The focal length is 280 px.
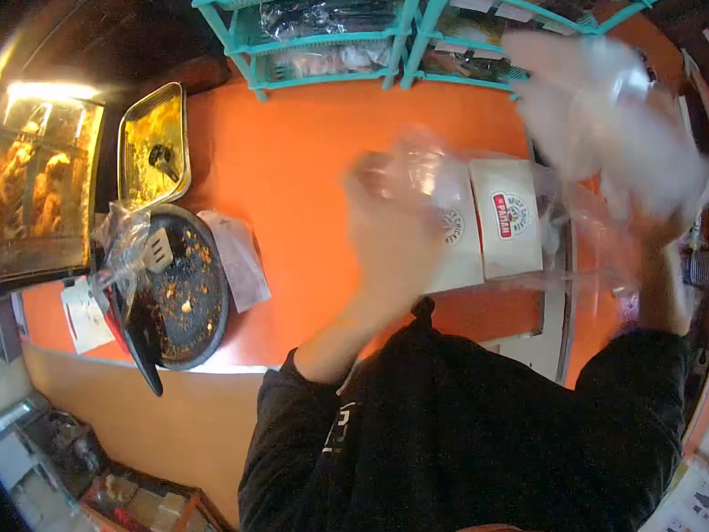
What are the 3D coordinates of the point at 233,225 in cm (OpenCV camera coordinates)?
(-23.5, -7.8, 50.5)

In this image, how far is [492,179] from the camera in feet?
1.18

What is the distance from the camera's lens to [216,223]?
476mm

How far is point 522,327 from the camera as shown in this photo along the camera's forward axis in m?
0.53

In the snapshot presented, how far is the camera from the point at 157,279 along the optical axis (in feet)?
1.68

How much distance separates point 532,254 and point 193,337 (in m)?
0.65

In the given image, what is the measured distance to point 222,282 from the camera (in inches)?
19.41

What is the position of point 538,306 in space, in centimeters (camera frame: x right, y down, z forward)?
(41.2, 8.9, 52.9)

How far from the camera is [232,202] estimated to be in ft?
1.76

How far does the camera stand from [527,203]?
1.186 feet

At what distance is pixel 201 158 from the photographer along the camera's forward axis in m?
0.53

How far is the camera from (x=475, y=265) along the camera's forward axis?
369 millimetres

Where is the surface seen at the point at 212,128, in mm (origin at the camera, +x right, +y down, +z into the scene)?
(-323, -307, 515)

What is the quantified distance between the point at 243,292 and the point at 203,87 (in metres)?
0.48
